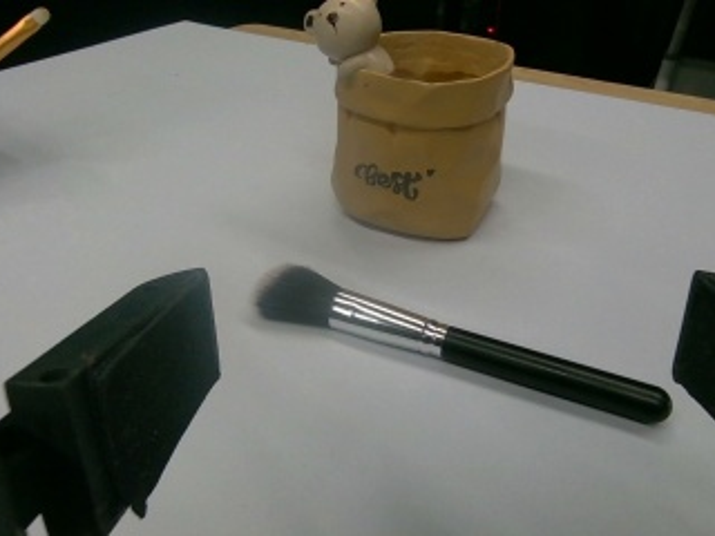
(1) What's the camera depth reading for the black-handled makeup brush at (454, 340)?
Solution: Around 167 mm.
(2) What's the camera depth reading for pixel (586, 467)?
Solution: Around 139 mm.
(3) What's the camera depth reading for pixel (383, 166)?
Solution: Around 210 mm.
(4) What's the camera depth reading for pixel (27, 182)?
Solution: Around 310 mm.
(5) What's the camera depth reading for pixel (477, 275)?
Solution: Around 210 mm.
